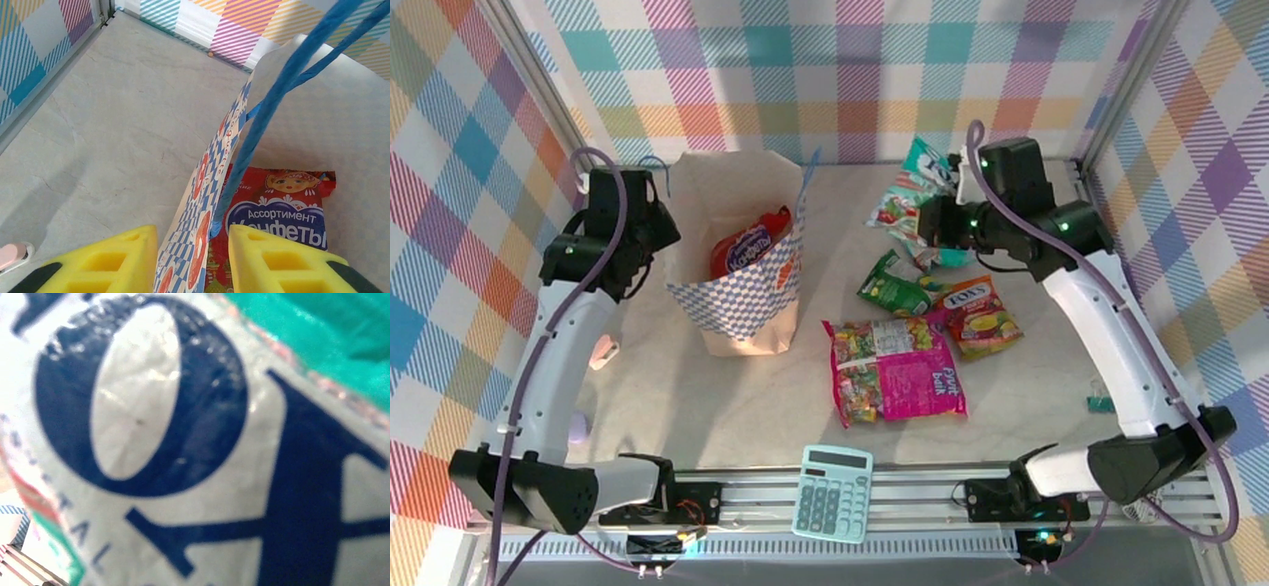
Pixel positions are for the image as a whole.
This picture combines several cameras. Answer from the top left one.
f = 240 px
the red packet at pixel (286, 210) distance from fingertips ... 0.221 metres
